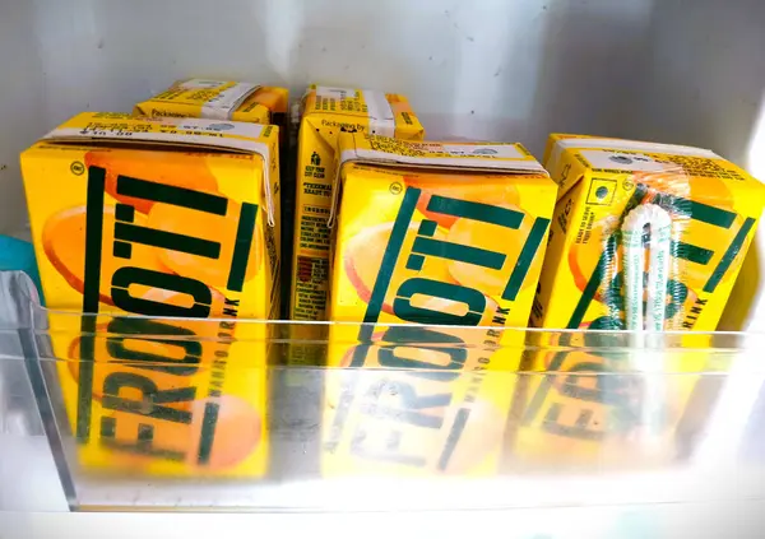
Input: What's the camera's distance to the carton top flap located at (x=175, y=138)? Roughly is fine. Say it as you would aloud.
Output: twenty-seven centimetres
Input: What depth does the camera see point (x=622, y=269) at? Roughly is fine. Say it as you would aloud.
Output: twenty-nine centimetres
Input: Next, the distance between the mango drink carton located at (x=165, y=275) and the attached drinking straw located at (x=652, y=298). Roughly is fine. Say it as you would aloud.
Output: fourteen centimetres
